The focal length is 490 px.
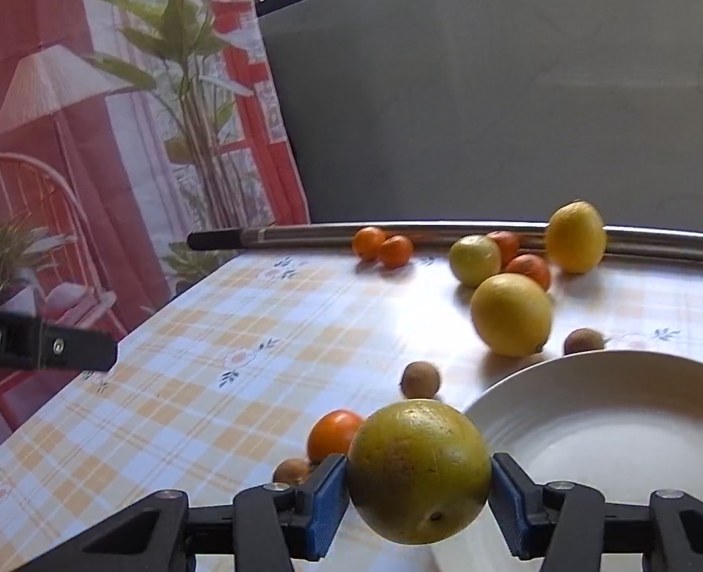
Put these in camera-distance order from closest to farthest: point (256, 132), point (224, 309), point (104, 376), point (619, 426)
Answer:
point (619, 426)
point (104, 376)
point (224, 309)
point (256, 132)

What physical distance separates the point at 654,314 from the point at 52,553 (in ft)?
1.286

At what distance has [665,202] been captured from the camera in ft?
3.978

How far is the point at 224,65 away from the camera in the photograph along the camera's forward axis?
3.149ft

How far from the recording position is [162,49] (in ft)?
2.800

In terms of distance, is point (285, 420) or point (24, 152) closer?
point (285, 420)

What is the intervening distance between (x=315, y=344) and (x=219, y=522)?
1.067ft

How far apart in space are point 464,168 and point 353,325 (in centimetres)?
122.8

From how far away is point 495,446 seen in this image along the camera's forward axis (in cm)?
25.0

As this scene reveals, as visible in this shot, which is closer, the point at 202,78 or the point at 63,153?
the point at 63,153

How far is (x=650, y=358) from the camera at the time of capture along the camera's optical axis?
9.83 inches

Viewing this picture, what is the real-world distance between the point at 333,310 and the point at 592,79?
115.5cm

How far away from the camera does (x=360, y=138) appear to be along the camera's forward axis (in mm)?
1676

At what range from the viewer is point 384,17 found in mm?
1414

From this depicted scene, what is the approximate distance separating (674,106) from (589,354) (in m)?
1.215

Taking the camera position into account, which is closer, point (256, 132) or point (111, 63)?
point (111, 63)

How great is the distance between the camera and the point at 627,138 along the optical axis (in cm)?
119.9

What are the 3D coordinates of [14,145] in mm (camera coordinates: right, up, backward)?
(-581, 254, -675)

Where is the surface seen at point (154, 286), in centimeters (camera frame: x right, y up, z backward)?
(-39.3, 0.8, -93.3)

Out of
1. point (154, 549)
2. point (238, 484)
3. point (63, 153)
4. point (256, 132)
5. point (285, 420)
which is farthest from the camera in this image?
point (256, 132)

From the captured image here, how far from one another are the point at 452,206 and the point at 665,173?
0.702 m

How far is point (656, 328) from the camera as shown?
315mm

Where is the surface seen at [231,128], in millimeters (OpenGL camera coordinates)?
(-260, 337, -1000)
